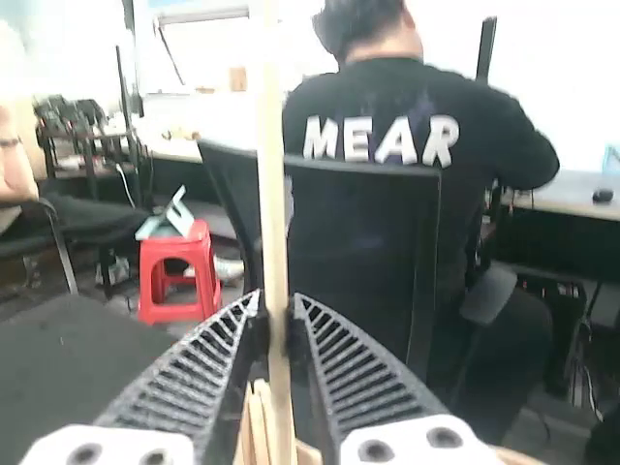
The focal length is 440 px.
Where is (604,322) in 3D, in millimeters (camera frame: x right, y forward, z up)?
(974, 1429, -310)

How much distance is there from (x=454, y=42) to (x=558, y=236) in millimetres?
767

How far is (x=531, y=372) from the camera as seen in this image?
1.14 m

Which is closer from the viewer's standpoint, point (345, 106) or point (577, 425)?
point (345, 106)

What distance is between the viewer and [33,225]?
1552 mm

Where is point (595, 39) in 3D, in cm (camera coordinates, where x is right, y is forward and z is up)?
(97.7, 147.0, 63.0)

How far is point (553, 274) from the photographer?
1.40 metres

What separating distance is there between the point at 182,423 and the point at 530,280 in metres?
1.54

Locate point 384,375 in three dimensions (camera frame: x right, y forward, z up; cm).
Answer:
(1.7, 9.3, -3.1)

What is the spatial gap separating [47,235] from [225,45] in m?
1.17

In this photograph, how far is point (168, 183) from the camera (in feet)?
6.54

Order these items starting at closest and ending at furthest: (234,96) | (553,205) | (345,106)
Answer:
(345,106)
(553,205)
(234,96)

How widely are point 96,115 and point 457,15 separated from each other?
142.6cm

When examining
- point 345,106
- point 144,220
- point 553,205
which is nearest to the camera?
point 345,106

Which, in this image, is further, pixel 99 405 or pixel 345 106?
pixel 345 106

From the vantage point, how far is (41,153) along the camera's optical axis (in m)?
1.70

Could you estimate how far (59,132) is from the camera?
170.1cm

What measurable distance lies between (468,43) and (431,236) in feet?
3.87

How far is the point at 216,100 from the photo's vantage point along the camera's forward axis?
7.161 feet

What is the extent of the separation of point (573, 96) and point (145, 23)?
6.355 ft

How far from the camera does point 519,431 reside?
1.27 meters

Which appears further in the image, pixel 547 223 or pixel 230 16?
pixel 230 16

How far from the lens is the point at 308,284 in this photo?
2.646 ft
